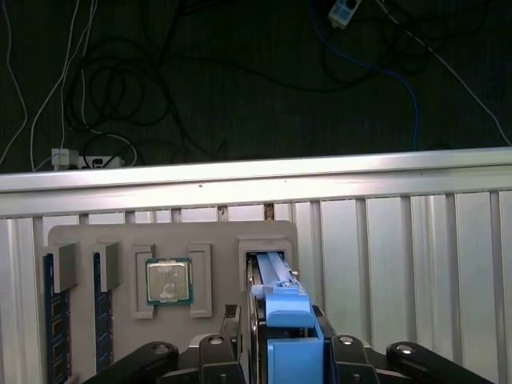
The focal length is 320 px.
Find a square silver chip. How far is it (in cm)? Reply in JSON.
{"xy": [167, 280], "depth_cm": 25.3}
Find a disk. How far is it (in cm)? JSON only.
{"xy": [288, 308], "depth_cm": 11.6}
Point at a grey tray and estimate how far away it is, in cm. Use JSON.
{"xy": [216, 241], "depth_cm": 26.5}
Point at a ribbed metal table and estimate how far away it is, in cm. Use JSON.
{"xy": [399, 263], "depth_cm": 27.6}
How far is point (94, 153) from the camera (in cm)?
109.8
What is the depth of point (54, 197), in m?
0.27
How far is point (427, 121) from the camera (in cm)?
111.6
